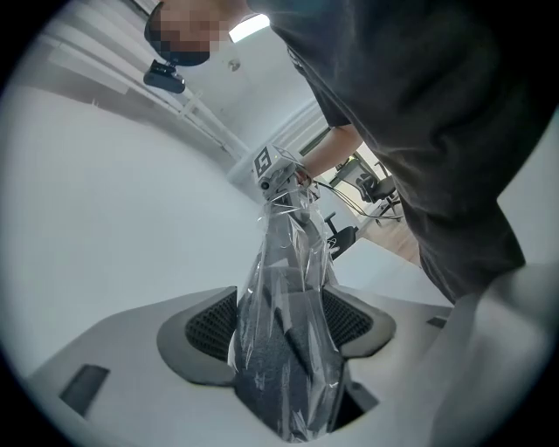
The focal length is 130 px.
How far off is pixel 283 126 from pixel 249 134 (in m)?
0.694

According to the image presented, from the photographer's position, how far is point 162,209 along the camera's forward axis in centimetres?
50.0

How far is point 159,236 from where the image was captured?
40.5 centimetres

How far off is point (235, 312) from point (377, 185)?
7.635ft

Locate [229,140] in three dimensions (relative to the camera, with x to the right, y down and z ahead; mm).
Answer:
(-850, -1394, 1919)

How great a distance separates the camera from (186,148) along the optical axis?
1.321 m

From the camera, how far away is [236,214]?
1223 millimetres

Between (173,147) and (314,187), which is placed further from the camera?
(173,147)

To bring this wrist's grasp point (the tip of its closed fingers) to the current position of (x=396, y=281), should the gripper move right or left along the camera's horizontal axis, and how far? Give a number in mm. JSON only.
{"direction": "right", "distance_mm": 296}

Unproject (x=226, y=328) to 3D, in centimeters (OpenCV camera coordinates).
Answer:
(-4.4, 8.7, 8.7)

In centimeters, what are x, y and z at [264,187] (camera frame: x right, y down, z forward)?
(-3.3, -7.7, 27.2)

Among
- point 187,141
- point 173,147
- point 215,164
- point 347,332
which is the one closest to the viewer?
point 347,332

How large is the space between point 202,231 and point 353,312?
29.36 inches

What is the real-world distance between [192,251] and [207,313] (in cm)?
55.1

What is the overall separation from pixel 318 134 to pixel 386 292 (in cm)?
271.8

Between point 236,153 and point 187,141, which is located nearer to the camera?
point 187,141

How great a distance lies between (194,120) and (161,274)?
6.346 ft

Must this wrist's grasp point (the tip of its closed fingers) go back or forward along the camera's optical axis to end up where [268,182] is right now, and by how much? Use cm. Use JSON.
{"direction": "forward", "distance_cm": 15.7}

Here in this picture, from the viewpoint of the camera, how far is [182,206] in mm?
643

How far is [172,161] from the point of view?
0.855 metres

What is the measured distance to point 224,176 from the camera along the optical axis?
1.891m

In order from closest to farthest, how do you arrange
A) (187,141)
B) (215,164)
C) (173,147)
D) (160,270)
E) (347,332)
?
1. (347,332)
2. (160,270)
3. (173,147)
4. (187,141)
5. (215,164)

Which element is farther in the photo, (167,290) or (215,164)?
(215,164)

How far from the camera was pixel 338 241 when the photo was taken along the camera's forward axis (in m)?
1.445

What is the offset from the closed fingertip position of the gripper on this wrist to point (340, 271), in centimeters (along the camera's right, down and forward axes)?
(23.9, 14.5, 38.3)

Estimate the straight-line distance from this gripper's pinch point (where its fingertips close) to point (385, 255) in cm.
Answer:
43.4

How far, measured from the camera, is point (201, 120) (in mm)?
1368
